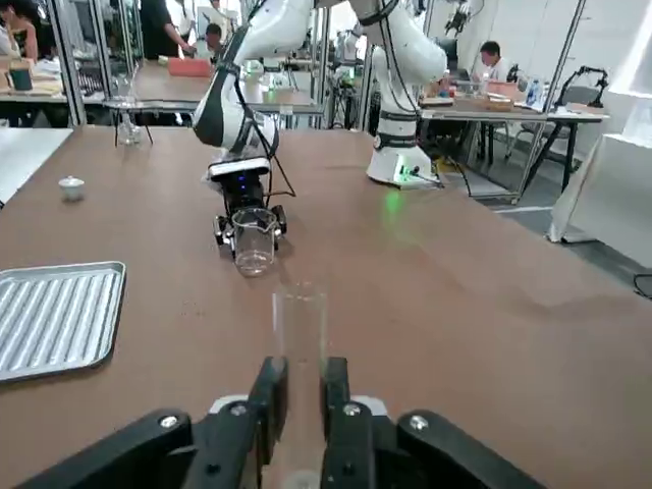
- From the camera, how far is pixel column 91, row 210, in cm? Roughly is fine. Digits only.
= 88
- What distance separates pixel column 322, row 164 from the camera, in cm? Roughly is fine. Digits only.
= 133
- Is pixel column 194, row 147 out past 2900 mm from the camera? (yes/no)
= No
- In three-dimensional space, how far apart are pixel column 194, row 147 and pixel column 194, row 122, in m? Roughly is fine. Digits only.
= 0.71
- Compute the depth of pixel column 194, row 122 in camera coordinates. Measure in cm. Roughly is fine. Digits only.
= 73
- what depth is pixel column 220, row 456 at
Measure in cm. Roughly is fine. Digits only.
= 8
